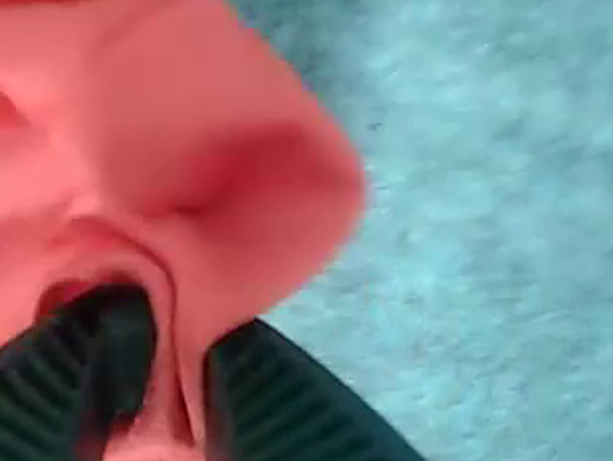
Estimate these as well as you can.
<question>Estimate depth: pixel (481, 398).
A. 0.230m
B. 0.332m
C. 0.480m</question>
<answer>A</answer>
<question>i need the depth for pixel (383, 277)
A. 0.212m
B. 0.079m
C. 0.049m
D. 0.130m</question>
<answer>A</answer>
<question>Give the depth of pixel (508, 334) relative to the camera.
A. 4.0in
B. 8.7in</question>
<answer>B</answer>
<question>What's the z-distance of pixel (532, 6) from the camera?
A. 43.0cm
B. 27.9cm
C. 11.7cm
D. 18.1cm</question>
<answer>D</answer>
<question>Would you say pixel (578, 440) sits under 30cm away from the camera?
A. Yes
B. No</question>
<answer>A</answer>
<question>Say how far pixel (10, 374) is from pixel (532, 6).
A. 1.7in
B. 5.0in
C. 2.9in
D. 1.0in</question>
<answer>B</answer>
